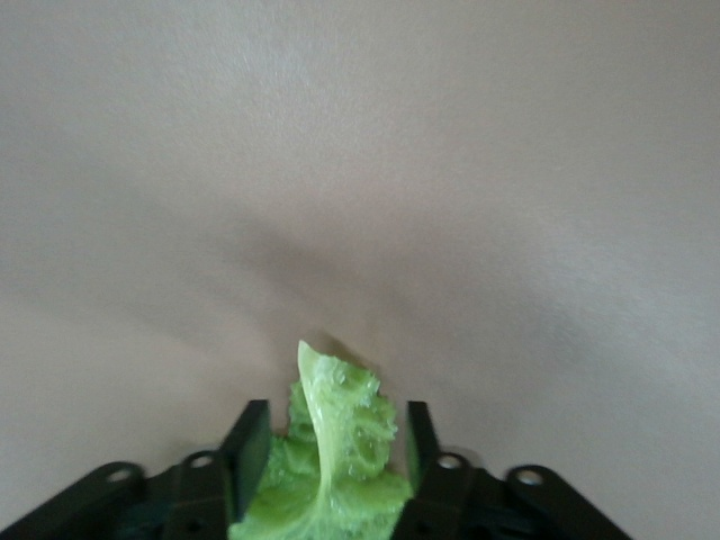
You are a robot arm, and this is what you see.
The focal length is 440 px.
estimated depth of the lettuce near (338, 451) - 201 mm
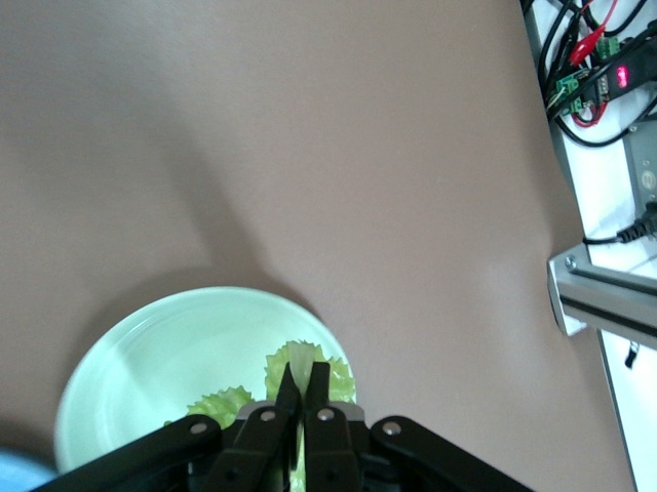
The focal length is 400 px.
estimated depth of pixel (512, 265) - 357 mm
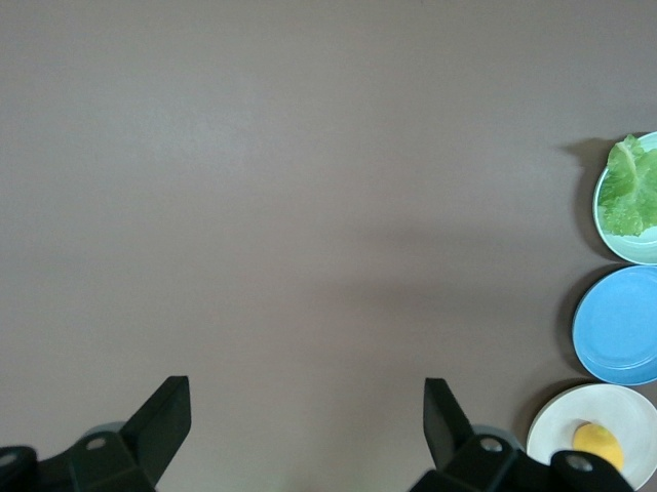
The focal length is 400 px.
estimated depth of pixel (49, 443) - 663 mm
